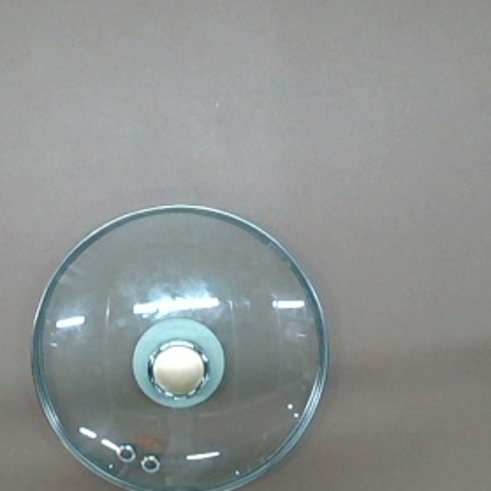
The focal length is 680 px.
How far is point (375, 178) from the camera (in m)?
0.54
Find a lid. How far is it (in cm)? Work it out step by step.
Location: (178, 331)
Edge pixels: (34, 351), (326, 351)
Span in pixels = 326 − 34 = 292 px
True span ≈ 23.9 cm
Depth = focal length × true span ÷ span in pixels = 680 × 23.9 ÷ 292 = 55.7 cm
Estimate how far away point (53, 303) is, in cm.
55.6
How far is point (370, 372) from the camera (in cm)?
56.2
